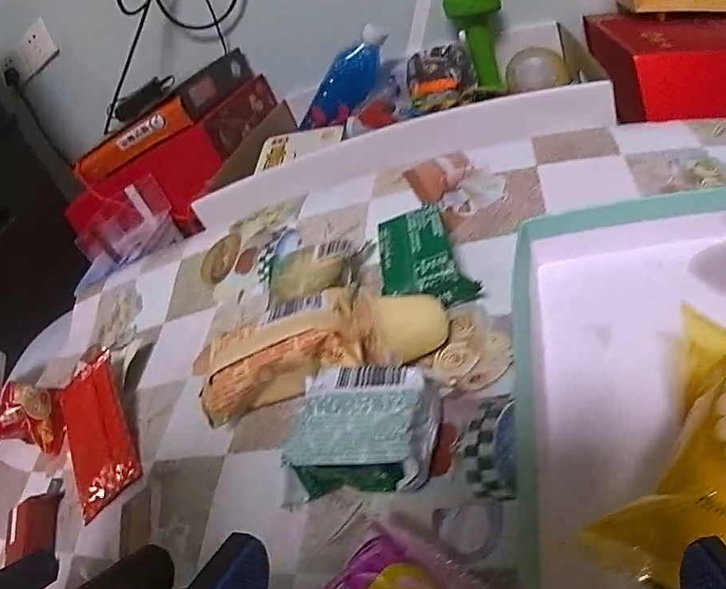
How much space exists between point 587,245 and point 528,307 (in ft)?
0.20

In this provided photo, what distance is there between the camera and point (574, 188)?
301 mm

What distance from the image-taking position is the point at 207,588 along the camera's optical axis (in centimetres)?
7.8

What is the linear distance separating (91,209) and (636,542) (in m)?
0.77

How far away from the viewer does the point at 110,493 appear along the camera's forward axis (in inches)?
10.73

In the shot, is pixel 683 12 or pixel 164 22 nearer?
pixel 683 12

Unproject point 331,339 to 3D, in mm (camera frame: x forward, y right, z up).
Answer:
(243, -15, -22)

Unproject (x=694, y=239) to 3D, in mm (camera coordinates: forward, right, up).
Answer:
(225, 174, 38)

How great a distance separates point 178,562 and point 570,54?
62.6 centimetres

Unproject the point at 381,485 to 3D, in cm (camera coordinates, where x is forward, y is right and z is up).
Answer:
(19.2, 0.6, -7.7)

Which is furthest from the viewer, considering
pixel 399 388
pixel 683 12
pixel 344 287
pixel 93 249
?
pixel 93 249

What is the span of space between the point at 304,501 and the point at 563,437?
4.57 inches

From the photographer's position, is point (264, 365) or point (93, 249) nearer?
point (264, 365)

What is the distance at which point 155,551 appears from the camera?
0.522 ft

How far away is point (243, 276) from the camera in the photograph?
0.38 meters

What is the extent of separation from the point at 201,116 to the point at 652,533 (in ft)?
2.11

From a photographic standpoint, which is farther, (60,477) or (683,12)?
(683,12)

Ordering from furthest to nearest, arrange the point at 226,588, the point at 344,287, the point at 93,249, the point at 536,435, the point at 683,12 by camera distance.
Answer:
the point at 93,249
the point at 683,12
the point at 344,287
the point at 536,435
the point at 226,588

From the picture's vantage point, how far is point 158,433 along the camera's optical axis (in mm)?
300

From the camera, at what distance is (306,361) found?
249 mm

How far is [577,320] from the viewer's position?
0.727 ft

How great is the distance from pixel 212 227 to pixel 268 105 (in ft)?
1.10

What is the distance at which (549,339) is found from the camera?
220 mm
